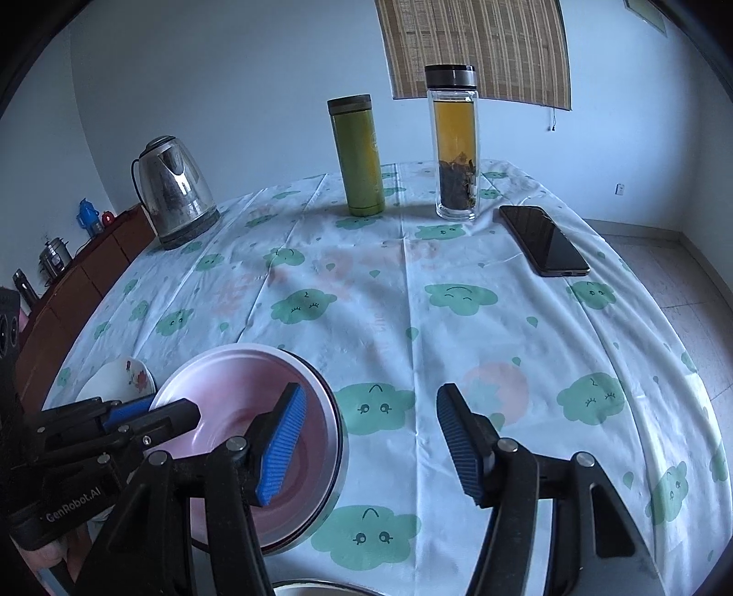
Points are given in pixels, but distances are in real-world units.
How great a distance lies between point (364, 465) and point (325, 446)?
60 millimetres

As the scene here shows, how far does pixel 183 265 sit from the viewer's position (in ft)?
1.37

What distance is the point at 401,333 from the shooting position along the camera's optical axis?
23.8 cm

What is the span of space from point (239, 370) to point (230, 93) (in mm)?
1893

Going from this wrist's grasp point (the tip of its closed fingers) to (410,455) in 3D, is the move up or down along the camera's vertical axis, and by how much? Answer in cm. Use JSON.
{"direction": "down", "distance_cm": 5.3}

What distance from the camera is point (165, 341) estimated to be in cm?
28.3

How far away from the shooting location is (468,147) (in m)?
0.30

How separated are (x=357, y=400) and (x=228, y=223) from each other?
48.7cm

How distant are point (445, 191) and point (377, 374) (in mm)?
278

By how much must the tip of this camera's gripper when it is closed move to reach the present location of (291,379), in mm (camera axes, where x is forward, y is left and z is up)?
(22, 45, 1)

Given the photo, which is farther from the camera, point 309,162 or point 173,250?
point 309,162

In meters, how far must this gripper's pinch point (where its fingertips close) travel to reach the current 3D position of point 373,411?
0.07

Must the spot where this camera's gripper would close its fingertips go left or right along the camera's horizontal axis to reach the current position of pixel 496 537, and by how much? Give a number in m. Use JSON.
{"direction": "right", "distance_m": 0.027}

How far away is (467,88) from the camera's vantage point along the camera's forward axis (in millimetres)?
236

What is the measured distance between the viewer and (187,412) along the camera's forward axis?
12.3 centimetres

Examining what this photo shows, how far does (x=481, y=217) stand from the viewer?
36.2 cm

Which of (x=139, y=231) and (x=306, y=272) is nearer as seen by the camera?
(x=306, y=272)

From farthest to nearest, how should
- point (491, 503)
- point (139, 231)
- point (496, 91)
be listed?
1. point (139, 231)
2. point (496, 91)
3. point (491, 503)

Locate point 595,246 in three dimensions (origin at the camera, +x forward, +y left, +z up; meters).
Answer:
(0.280, -0.306, 0.093)

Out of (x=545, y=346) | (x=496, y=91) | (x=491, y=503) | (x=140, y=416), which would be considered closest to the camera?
(x=491, y=503)

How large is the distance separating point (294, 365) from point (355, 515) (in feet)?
0.33

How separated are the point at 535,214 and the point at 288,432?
41.7 cm

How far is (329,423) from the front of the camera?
12.6cm

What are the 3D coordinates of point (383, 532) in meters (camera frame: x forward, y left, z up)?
(0.131, -0.008, -0.129)

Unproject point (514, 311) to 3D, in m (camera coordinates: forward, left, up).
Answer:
(0.236, -0.135, 0.004)

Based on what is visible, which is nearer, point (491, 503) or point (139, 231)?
point (491, 503)

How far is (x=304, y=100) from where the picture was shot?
1.26 metres
